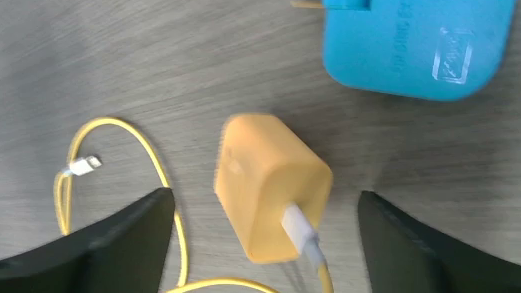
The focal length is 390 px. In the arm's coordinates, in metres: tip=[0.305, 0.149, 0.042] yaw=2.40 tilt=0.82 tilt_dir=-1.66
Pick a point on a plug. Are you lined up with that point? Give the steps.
Plug: pixel (268, 172)
Going straight down, the gripper lands at: (264, 199)
Error right in the image ≈ 0.014 m
Error up in the image ≈ 0.018 m
Image right, in the arm's axes = (cos(yaw), sin(yaw)) = (cos(2.40), sin(2.40)) = (-0.737, 0.675)
Image up, in the arm's axes = (-sin(yaw), cos(yaw)) = (-0.675, -0.737)
Move = error right × image right + error up × image up = 0.014 × (-0.737, 0.675) + 0.018 × (-0.675, -0.737) = (-0.022, -0.004) m
New position = tip + move = (0.305, 0.149) + (-0.022, -0.004) = (0.283, 0.145) m
Length of the move = √((-0.022)² + (-0.004)²) = 0.022 m
Lined up (within 0.02 m)? 0.022 ≥ 0.02, so no
